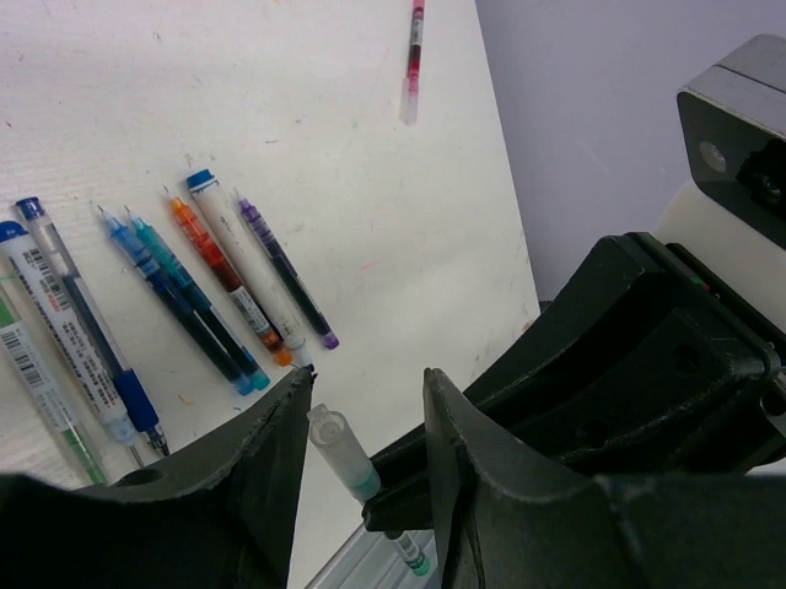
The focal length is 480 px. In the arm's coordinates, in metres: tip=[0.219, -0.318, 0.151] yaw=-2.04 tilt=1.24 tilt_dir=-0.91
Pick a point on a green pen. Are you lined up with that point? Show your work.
Green pen: at (31, 367)
Going straight down, the gripper lands at: (153, 378)
Offset right in the image ≈ -0.052 m
Offset up in the image ≈ 0.004 m
Image right, in the arm's axes = (cos(yaw), sin(yaw)) = (cos(-2.04), sin(-2.04)) = (-0.452, -0.892)
Image up, in the arm's axes = (-sin(yaw), cos(yaw)) = (0.892, -0.452)
Move = offset right × image right + offset up × image up = -0.052 × (-0.452, -0.892) + 0.004 × (0.892, -0.452) = (0.027, 0.045) m
New position = tip + move = (0.219, -0.318) + (0.027, 0.045) = (0.246, -0.273) m
Length of the move = √(0.027² + 0.045²) = 0.052 m
Lined up (within 0.02 m)? 0.052 ≥ 0.02, so no
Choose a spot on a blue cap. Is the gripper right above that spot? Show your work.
Blue cap: at (31, 207)
Going straight down, the gripper lands at: (153, 378)
Offset right in the image ≈ -0.060 m
Offset up in the image ≈ 0.068 m
Image right, in the arm's axes = (cos(yaw), sin(yaw)) = (cos(-2.04), sin(-2.04)) = (-0.452, -0.892)
Image up, in the arm's axes = (-sin(yaw), cos(yaw)) = (0.892, -0.452)
Move = offset right × image right + offset up × image up = -0.060 × (-0.452, -0.892) + 0.068 × (0.892, -0.452) = (0.088, 0.023) m
New position = tip + move = (0.219, -0.318) + (0.088, 0.023) = (0.307, -0.295) m
Length of the move = √(0.088² + 0.023²) = 0.091 m
Lined up (within 0.02 m)? 0.091 ≥ 0.02, so no
